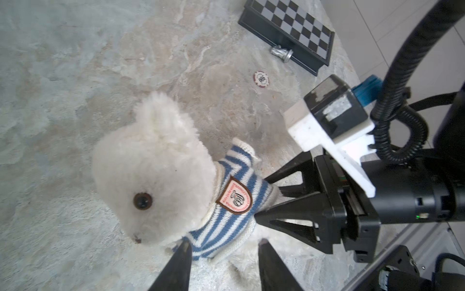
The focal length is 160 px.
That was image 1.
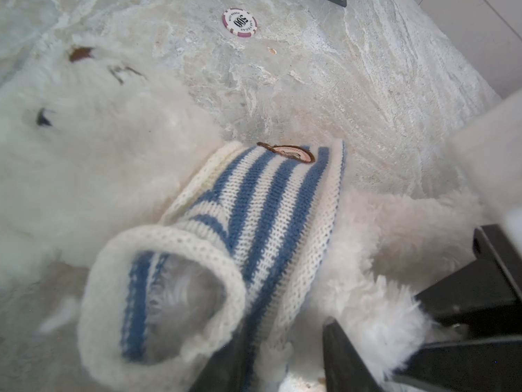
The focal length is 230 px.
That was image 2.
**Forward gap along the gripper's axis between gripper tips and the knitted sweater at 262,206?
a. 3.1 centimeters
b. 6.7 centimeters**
a.

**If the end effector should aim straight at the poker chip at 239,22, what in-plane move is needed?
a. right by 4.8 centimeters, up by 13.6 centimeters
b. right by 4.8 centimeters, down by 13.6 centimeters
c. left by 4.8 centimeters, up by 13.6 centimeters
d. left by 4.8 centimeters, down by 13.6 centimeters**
c.

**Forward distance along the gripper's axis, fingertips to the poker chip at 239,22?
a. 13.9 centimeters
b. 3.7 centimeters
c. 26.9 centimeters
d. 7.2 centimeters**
c.

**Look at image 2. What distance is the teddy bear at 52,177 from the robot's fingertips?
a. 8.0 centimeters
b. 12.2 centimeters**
b.

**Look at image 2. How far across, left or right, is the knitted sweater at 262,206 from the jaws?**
left by 0.9 centimeters

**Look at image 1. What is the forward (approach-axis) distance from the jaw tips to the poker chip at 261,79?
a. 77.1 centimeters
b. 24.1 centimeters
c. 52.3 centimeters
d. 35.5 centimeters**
d.

